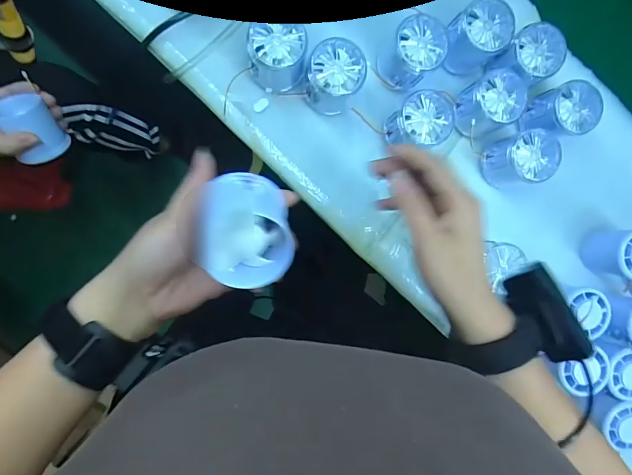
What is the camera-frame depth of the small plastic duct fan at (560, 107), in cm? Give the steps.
Edge pixels: (521, 116), (602, 115)
True size parallel to the image plane ≈ 8.6 cm
Size in pixels = √((602 - 521)² + (116 - 115)²) = 81 px
Focal length ≈ 380 px
Distance = focal length · true size / size in pixels = 380 · 8.6 / 81 = 40.3 cm
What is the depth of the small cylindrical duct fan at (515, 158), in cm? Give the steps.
Edge pixels: (479, 162), (561, 153)
True size parallel to the image plane ≈ 9.0 cm
Size in pixels = √((561 - 479)² + (162 - 153)²) = 82 px
Distance = focal length · true size / size in pixels = 380 · 9.0 / 82 = 41.7 cm
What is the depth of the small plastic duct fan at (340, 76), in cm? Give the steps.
Edge pixels: (335, 37), (335, 115)
True size parallel to the image plane ≈ 7.8 cm
Size in pixels = 115 - 37 = 78 px
Distance = focal length · true size / size in pixels = 380 · 7.8 / 78 = 38.0 cm
